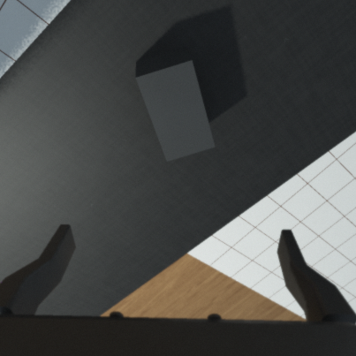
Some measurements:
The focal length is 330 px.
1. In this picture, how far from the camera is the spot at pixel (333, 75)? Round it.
0.33 m
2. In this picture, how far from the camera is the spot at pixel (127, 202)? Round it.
0.39 m
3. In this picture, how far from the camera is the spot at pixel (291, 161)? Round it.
0.39 m
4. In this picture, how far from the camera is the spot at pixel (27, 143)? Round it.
0.34 m
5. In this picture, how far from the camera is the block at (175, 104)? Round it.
0.28 m
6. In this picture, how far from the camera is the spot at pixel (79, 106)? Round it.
0.33 m
